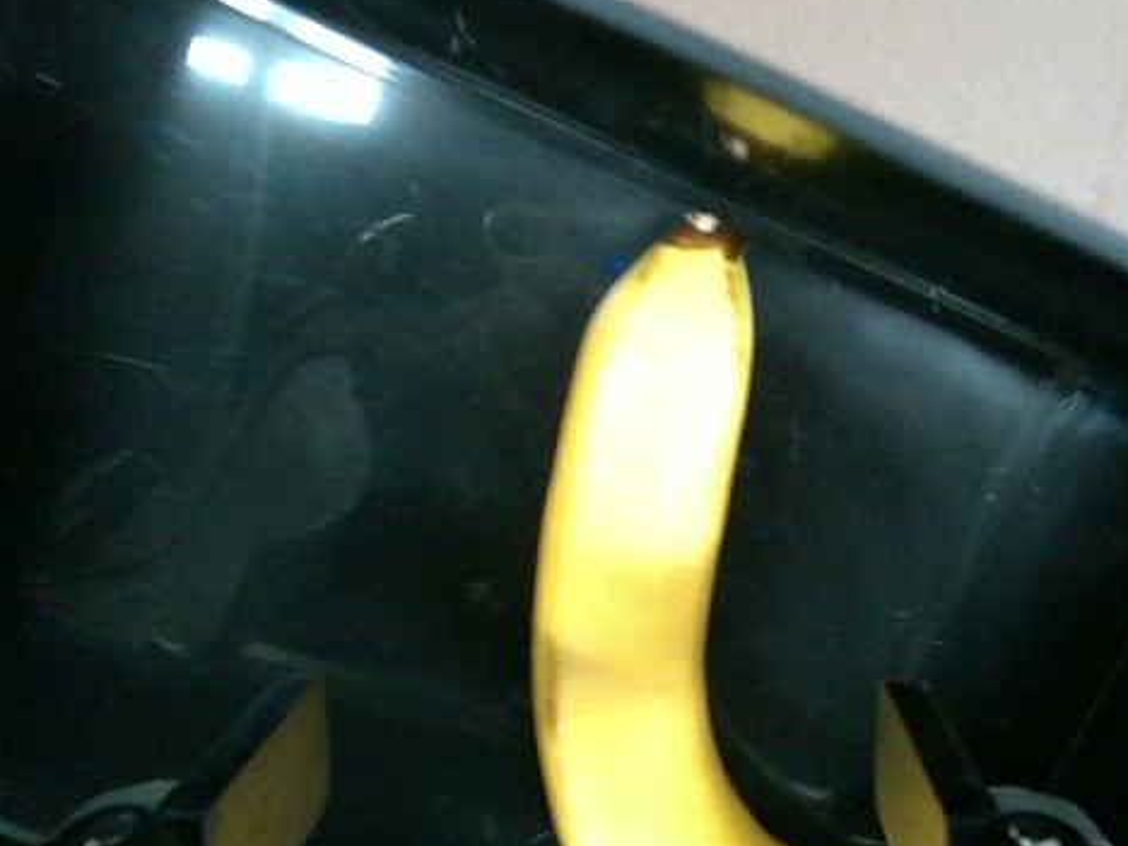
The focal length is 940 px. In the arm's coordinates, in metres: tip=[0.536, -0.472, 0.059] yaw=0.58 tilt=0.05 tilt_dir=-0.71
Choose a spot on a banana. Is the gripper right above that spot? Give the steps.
Banana: pixel (639, 517)
Going straight down, the gripper lands at: (607, 675)
Gap right in the picture ≈ 0.007 m
Gap up in the picture ≈ 0.033 m
Picture right, in the arm's axes = (cos(yaw), sin(yaw)) = (cos(0.58), sin(0.58)) = (0.836, 0.548)
Picture up, in the arm's axes = (-sin(yaw), cos(yaw)) = (-0.548, 0.836)
Move = gap right × picture right + gap up × picture up = 0.007 × (0.836, 0.548) + 0.033 × (-0.548, 0.836) = (-0.012, 0.031) m
New position = tip + move = (0.536, -0.472) + (-0.012, 0.031) = (0.524, -0.441) m
Length of the move = √((-0.012)² + 0.031²) = 0.033 m
Lined up (within 0.02 m)? 0.033 ≥ 0.02, so no
